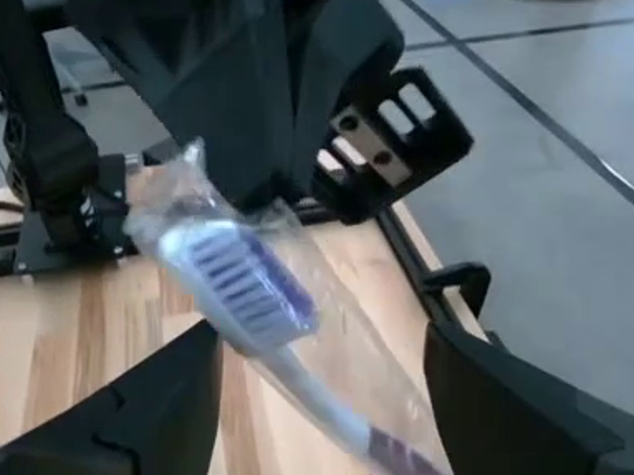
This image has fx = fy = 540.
1. Depth of the spot at pixel <80, 331> from the viewer?
Depth: 53 cm.
2. Determine whether the spot at pixel <505, 465> is positioned at a distance of less than 19 cm from the camera. (yes/no)
yes
3. What's the depth to the spot at pixel <447, 350>?
Roughly 9 cm from the viewpoint.
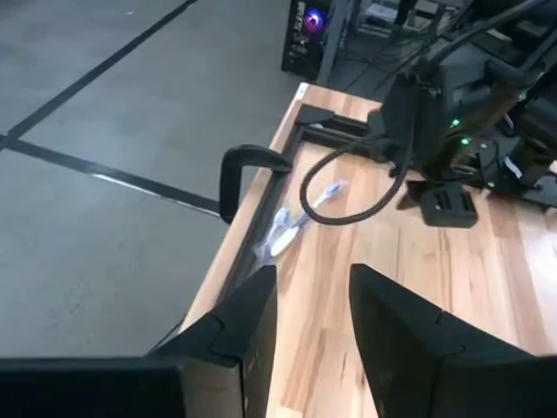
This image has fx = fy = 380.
4. Depth of the spot at pixel <156, 259> from the viewer?
Depth: 145 cm.
5. Determine whether the spot at pixel <530, 210> is positioned at a distance of less than 30 cm from the camera. (yes/no)
no
6. What's the depth to the spot at pixel <511, 76>?
Roughly 28 cm from the viewpoint.
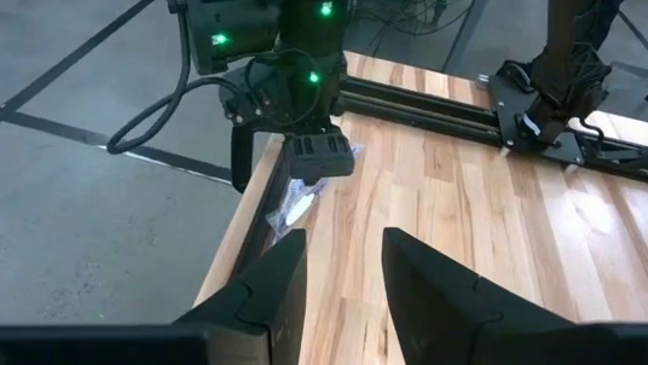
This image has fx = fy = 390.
7. Depth of the spot at pixel <365, 25> from the viewer?
Depth: 234 cm.
8. Determine whether the spot at pixel <16, 70> is positioned at a distance of less than 330 cm from the camera. (yes/no)
yes
9. What's the depth to the spot at pixel <115, 53>?
Roughly 213 cm from the viewpoint.
